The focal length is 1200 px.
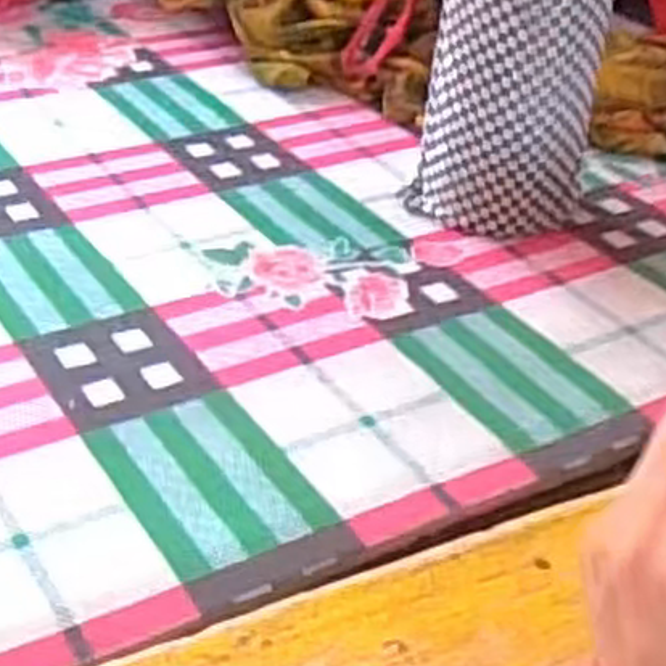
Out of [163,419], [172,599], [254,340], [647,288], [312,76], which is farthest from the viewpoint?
[312,76]

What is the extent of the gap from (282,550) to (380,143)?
1.086 ft

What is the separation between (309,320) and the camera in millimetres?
529

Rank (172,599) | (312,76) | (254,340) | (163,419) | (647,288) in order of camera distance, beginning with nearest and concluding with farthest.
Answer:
1. (172,599)
2. (163,419)
3. (254,340)
4. (647,288)
5. (312,76)

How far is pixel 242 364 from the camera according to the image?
19.54 inches

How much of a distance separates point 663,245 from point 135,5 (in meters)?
0.42

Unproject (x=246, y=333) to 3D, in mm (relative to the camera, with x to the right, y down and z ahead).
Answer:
(-37, 0, 517)

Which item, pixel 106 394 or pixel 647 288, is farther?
pixel 647 288

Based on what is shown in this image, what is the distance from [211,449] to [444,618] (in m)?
0.12

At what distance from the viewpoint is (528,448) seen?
18.72 inches

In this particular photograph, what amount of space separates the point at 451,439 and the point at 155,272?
0.16 metres

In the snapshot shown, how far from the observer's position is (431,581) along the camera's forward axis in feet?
1.29

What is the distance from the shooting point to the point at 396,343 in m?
0.52

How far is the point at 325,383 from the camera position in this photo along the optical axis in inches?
19.45

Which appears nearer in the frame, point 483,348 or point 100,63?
point 483,348

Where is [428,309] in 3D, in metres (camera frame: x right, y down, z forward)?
(0.042, -0.011, 0.545)

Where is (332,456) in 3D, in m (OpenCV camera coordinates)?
(-0.001, 0.046, 0.457)

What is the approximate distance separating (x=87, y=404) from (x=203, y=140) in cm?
24.6

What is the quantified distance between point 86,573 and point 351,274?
0.22m

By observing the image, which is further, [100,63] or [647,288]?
[100,63]

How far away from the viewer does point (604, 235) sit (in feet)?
2.03

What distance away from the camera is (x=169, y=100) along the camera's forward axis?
70.6 centimetres

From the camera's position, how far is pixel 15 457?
437mm
